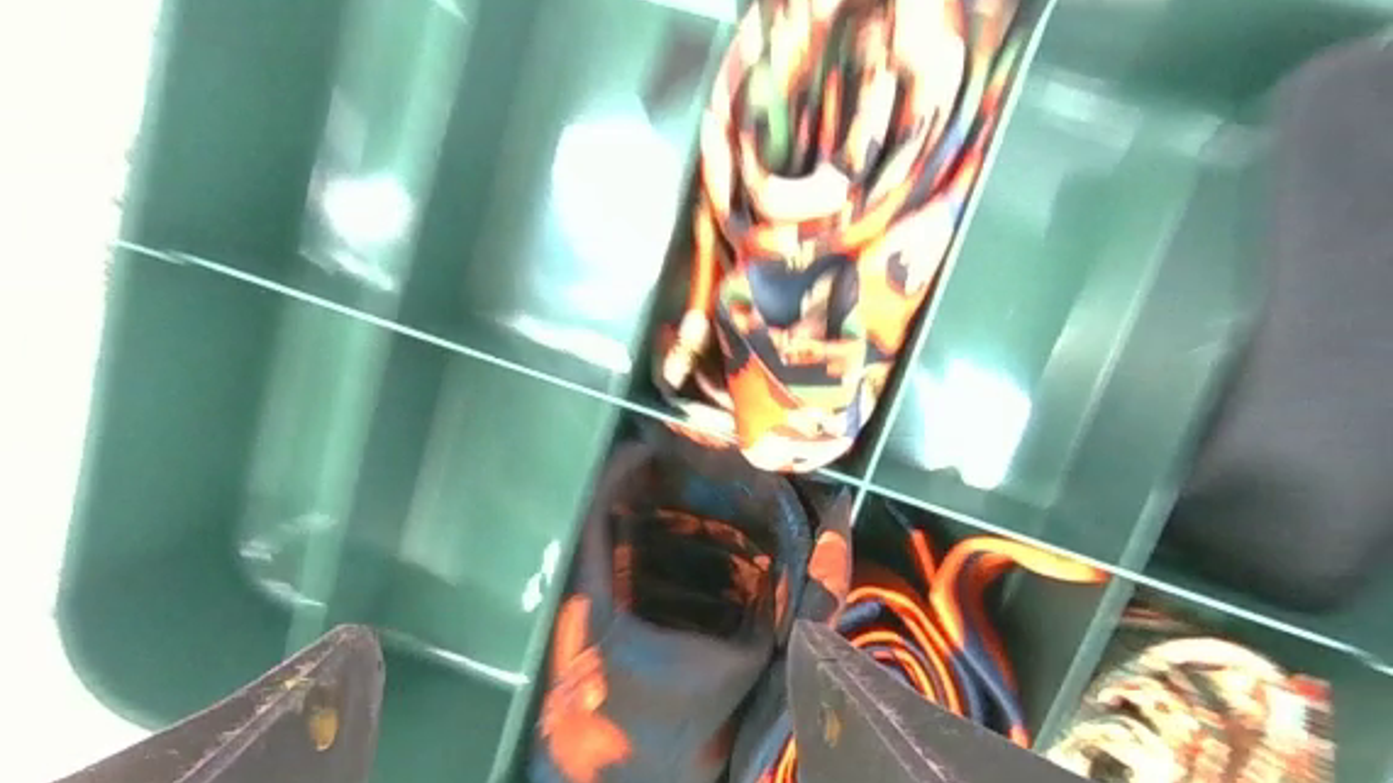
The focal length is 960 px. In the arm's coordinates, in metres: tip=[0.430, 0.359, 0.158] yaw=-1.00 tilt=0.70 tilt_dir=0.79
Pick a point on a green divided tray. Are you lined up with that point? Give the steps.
Green divided tray: at (289, 257)
Where the gripper would land if lowered vertically: (676, 507)
Offset right in the picture ≈ -0.117 m
Offset up in the picture ≈ 0.071 m
Picture right, in the arm's axes = (cos(yaw), sin(yaw)) = (cos(-1.00), sin(-1.00)) = (0.540, -0.841)
Picture up, in the arm's axes = (-sin(yaw), cos(yaw)) = (0.841, 0.540)
Move = offset right * picture right + offset up * picture up = -0.117 * (0.540, -0.841) + 0.071 * (0.841, 0.540) = (-0.003, 0.137) m
New position = tip + move = (0.430, 0.359) + (-0.003, 0.137) = (0.427, 0.496) m
Distance to move = sqrt((-0.003)^2 + 0.137^2) = 0.137 m
Lined up (within 0.02 m)? 0.137 >= 0.02, so no
